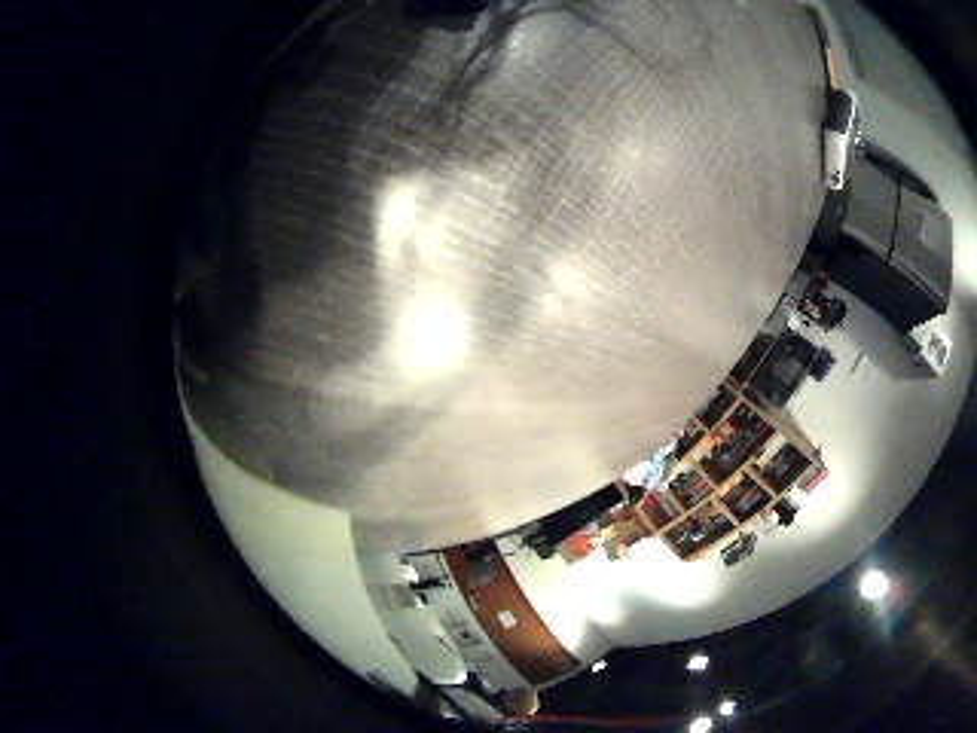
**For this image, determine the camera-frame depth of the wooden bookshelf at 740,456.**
The wooden bookshelf at 740,456 sits about 1512 millimetres away.

